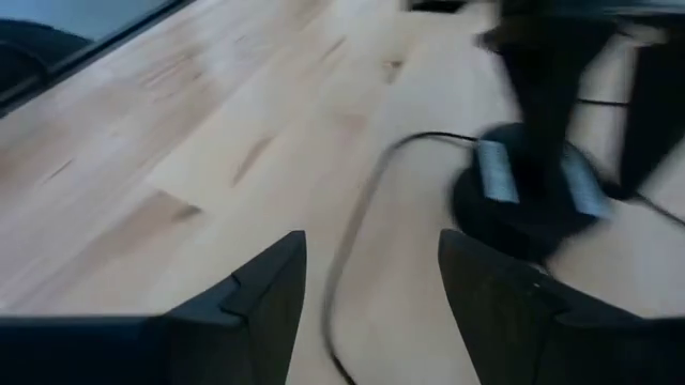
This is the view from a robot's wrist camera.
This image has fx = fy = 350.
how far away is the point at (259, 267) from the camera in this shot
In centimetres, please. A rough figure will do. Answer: 8 cm
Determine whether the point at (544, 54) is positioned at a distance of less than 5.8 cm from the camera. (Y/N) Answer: N
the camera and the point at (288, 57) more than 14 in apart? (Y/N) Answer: N
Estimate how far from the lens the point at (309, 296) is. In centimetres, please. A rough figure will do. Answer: 16 cm
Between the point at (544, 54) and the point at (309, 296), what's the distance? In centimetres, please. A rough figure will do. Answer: 14 cm
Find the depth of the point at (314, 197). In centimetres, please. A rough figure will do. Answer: 19 cm
